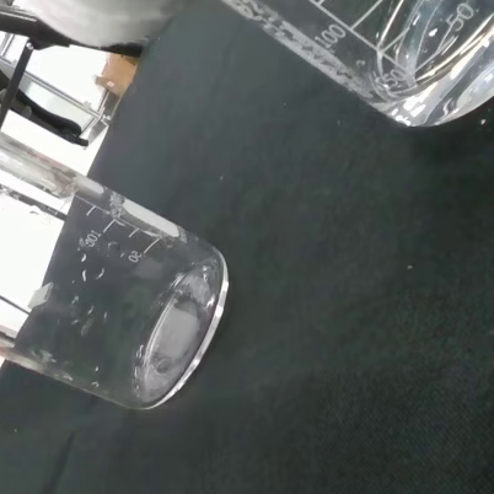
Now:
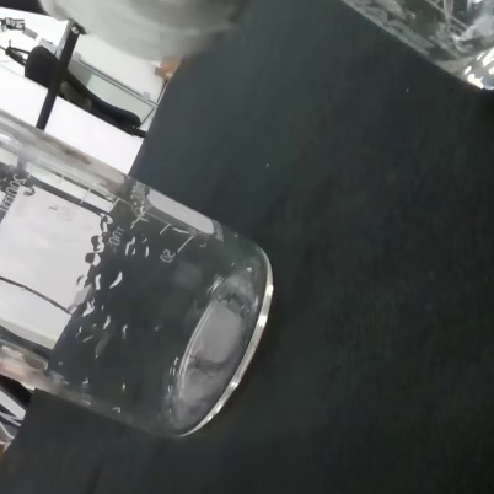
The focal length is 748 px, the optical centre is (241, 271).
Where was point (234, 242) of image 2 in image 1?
[195, 244]
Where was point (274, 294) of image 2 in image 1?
[229, 288]
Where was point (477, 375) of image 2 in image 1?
[384, 338]
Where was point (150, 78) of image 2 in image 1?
[91, 87]
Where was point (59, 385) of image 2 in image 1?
[47, 363]
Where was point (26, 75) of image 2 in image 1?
out of view
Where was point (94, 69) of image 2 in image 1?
[34, 77]
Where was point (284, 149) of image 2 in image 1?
[235, 165]
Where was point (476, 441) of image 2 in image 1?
[382, 384]
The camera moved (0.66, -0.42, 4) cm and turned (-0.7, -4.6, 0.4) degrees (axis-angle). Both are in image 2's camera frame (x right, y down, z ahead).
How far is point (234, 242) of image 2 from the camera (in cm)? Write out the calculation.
In image 1: (195, 244)
Lens distortion: small
With the camera's turn undone = (195, 244) rotated by (0.7, 4.6, -0.4) degrees = (255, 235)
Parallax in x = 255 - 234 = 21 px
Pixels from centre = 255 - 241 = 14 px
Depth = (focal length * move right - pixels from centre * move ahead) / parallax = (748 * 0.66 - 14 * 4) / 21 = (493.68 - 56) / 21 = 437.68 / 21 = 20.8 cm
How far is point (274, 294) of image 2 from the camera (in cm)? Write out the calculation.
In image 1: (229, 288)
Lens distortion: small
With the camera's turn undone = (229, 288) rotated by (0.7, 4.6, -0.4) degrees = (289, 279)
Parallax in x = 289 - 274 = 15 px
Pixels from centre = 289 - 241 = 48 px
Depth = (focal length * move right - pixels from centre * move ahead) / parallax = (748 * 0.66 - 48 * 4) / 15 = (493.68 - 192) / 15 = 301.68 / 15 = 20.1 cm
